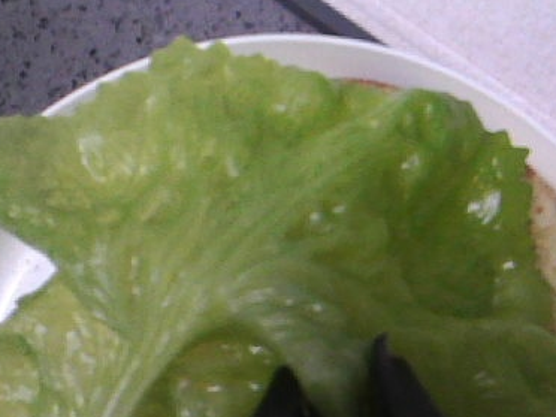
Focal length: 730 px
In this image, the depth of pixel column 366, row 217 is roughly 0.135 meters.
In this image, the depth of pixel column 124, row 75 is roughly 0.153 meters.
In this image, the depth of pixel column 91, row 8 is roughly 0.219 meters.
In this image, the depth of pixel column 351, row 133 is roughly 0.142 meters.
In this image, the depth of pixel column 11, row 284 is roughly 0.194 meters.
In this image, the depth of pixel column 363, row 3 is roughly 0.204 meters.
